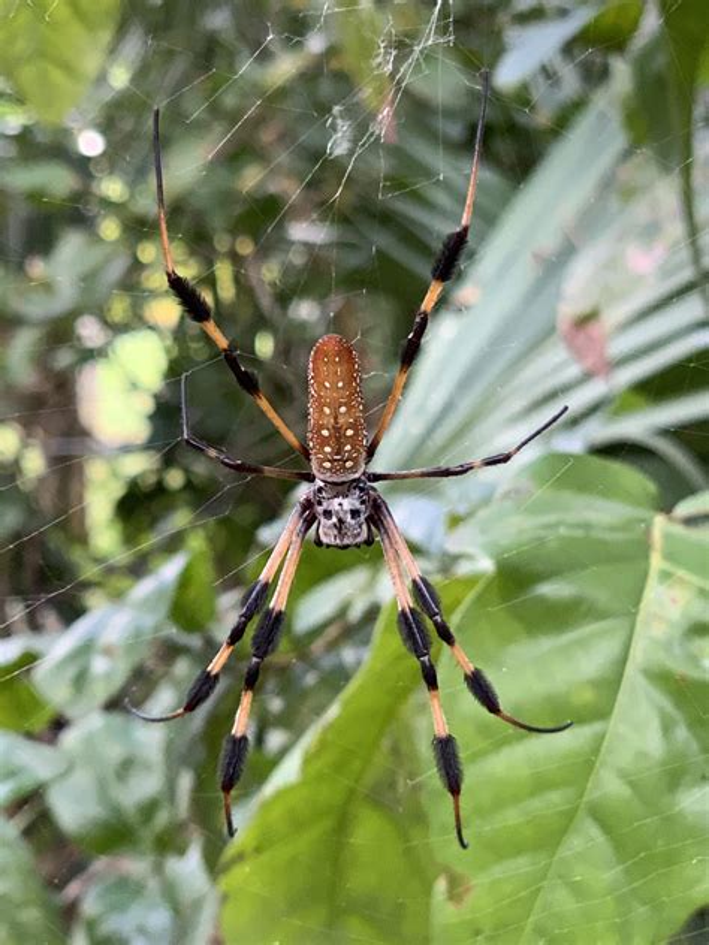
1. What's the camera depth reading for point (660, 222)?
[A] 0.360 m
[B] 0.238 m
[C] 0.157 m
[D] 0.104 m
B
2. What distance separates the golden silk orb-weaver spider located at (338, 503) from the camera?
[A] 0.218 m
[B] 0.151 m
A
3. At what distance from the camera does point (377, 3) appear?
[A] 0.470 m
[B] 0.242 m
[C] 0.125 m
B
